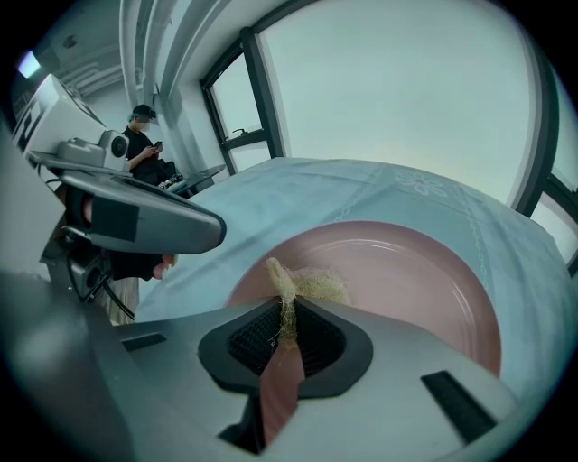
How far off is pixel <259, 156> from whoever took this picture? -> ~1244 mm
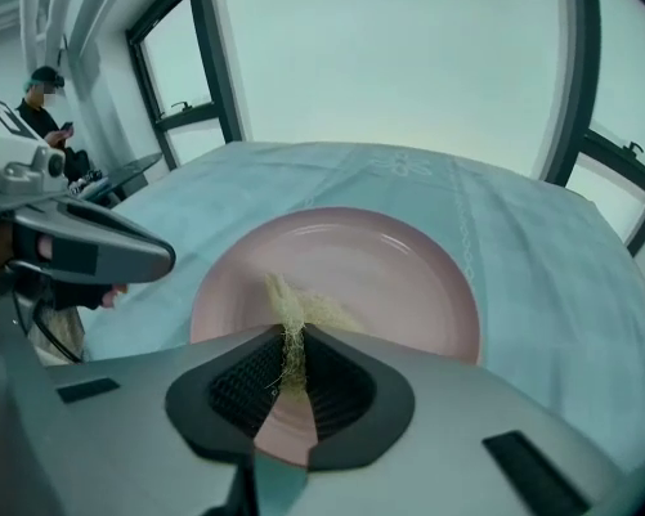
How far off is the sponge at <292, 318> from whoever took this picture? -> ~105 mm
